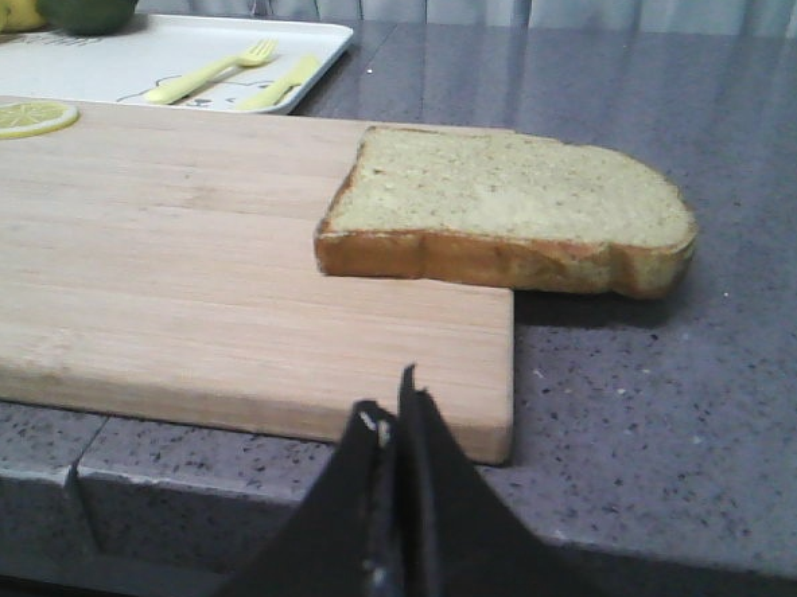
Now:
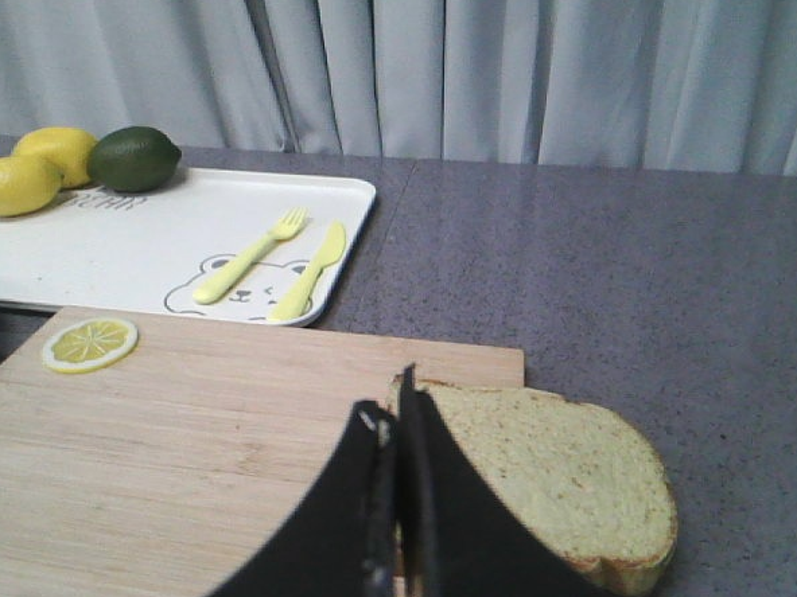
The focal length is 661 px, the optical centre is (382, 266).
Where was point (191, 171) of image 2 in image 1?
[153, 17]
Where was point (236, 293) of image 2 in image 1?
[194, 101]
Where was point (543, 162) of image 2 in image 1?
[533, 25]
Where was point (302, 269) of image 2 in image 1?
[268, 86]
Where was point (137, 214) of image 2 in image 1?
[90, 49]
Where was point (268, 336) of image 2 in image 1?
[227, 119]
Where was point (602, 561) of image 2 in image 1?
[611, 246]
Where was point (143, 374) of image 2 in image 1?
[80, 140]
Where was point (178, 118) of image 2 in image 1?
out of view
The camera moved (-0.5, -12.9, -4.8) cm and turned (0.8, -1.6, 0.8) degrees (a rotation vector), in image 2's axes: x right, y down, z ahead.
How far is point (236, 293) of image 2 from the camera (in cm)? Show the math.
In image 1: (194, 101)
Lens distortion: small
With the camera's turn undone = (194, 101) rotated by (-0.8, 1.6, -0.8) degrees = (212, 114)
Disparity in y = 114 - 293 = -179 px
Pixels from centre = 114 - 266 = -152 px
Depth = (focal length * move down - pixels from centre * move ahead) / disparity = (661 * (-12.9) - (-152) * (-4.8)) / (-179) = (-8526.9 - 729.6) / (-179) = -9256.5 / (-179) = 51.7 cm
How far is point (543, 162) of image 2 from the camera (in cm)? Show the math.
In image 1: (533, 25)
Lens distortion: small
With the camera's turn undone = (533, 25) rotated by (-0.8, 1.6, -0.8) degrees = (548, 32)
Disparity in y = 32 - 162 = -130 px
Pixels from centre = 32 - 266 = -234 px
Depth = (focal length * move down - pixels from centre * move ahead) / disparity = (661 * (-12.9) - (-234) * (-4.8)) / (-130) = (-8526.9 - 1123.2) / (-130) = -9650.1 / (-130) = 74.2 cm
